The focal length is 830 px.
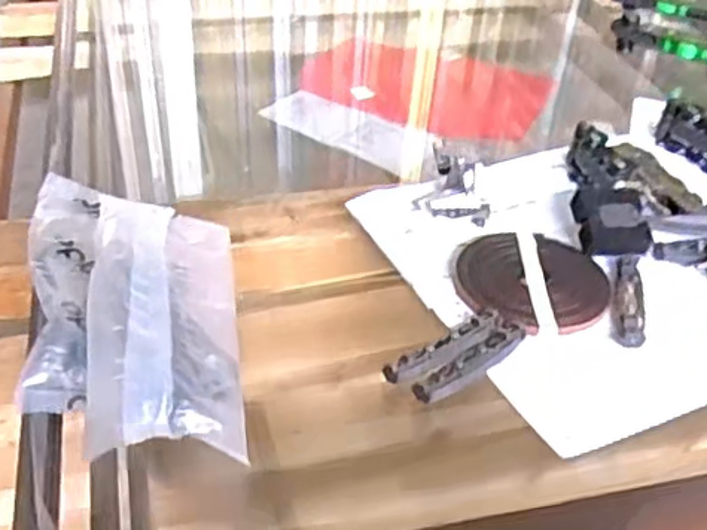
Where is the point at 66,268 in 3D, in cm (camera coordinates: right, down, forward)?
(-13.5, 0.2, 38.5)

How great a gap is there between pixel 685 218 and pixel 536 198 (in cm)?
8.6

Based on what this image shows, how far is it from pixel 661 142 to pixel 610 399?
25.4cm

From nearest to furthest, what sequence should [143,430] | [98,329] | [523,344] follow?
1. [143,430]
2. [98,329]
3. [523,344]

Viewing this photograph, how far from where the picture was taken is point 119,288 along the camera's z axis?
0.361m

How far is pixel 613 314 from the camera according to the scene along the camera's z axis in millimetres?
415

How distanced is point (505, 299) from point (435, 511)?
0.237 meters

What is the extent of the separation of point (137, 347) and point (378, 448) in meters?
0.283

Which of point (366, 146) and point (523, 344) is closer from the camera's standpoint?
point (523, 344)

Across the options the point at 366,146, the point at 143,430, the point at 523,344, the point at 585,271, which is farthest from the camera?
the point at 366,146

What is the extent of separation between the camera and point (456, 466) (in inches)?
23.57

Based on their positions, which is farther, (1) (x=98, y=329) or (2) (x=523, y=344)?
(2) (x=523, y=344)

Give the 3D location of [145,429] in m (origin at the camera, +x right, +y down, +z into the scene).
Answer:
(-0.079, 0.063, 0.313)

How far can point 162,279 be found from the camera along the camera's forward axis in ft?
1.252

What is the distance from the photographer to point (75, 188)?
0.435 meters

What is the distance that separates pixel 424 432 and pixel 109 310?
0.304 metres

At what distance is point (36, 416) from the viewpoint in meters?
0.328

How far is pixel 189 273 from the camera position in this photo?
40.8 cm

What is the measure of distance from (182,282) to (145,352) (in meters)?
0.067

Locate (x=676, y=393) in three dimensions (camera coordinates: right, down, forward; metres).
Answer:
(0.147, 0.058, 0.376)

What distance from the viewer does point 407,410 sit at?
59.3cm

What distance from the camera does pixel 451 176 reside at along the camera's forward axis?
0.486 metres

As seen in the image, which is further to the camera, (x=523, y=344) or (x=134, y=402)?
(x=523, y=344)
